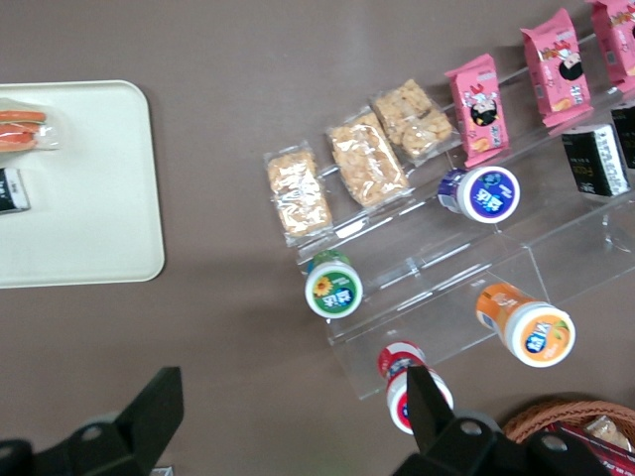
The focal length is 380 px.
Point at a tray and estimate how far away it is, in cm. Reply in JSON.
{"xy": [98, 178], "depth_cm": 51.3}
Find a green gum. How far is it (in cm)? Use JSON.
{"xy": [333, 285], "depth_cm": 37.1}
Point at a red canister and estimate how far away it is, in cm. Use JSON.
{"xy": [399, 383], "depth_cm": 33.2}
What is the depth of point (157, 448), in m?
0.12
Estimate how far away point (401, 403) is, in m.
0.32
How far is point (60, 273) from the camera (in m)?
0.53
